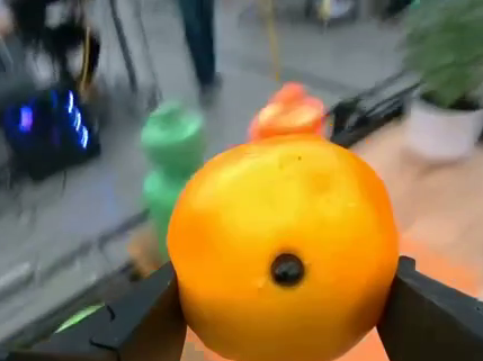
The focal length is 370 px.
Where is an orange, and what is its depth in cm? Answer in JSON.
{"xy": [283, 232], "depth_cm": 7.9}
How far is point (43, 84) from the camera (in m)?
2.132
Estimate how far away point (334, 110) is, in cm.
62.8
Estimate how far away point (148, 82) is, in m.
3.326
